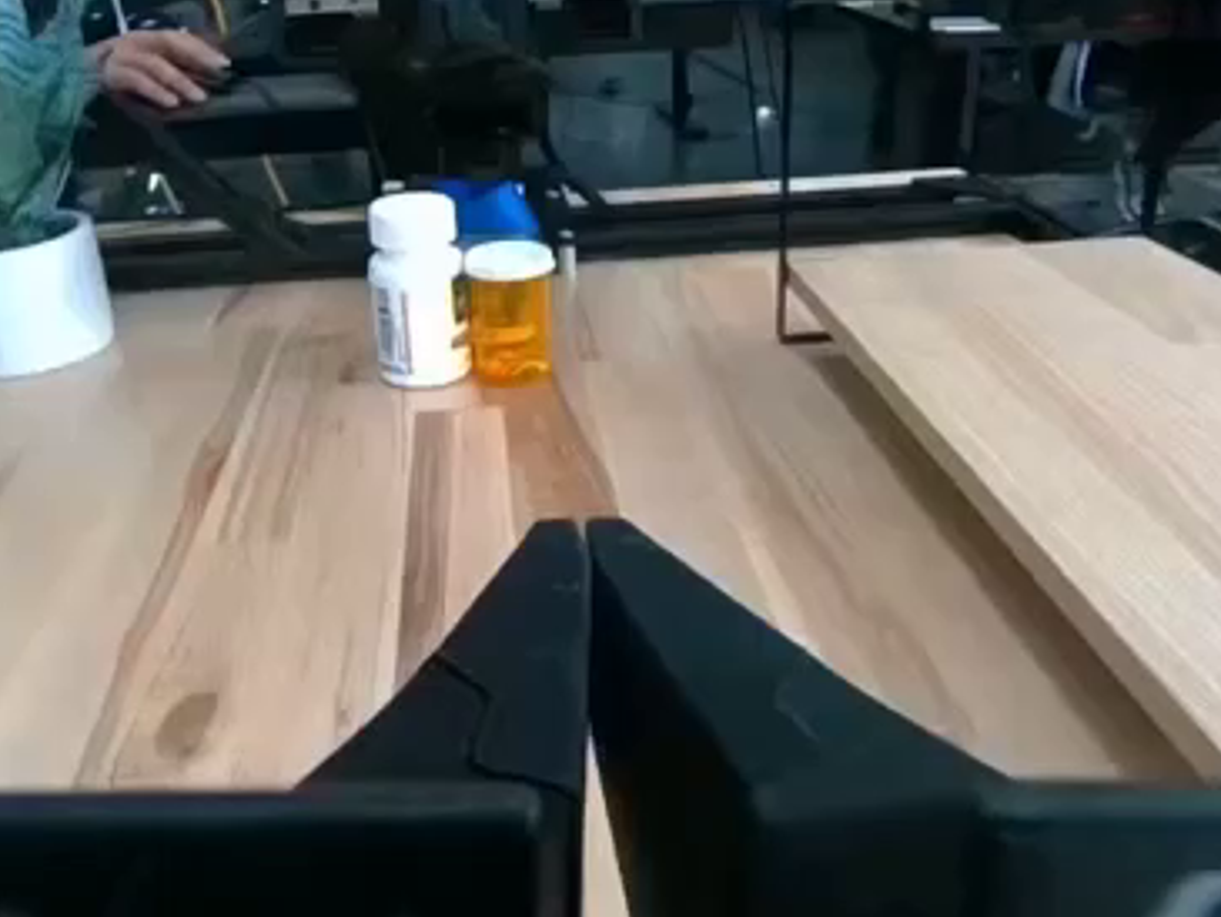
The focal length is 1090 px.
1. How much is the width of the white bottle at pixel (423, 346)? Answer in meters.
Roughly 0.043 meters
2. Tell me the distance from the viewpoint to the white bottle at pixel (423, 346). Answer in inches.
Roughly 22.1 inches
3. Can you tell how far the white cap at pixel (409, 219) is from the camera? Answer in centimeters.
Roughly 53.6 centimeters
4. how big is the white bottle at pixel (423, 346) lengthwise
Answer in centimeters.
Roughly 9.9 centimeters
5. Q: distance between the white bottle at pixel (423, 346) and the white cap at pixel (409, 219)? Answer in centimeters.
Roughly 6.7 centimeters
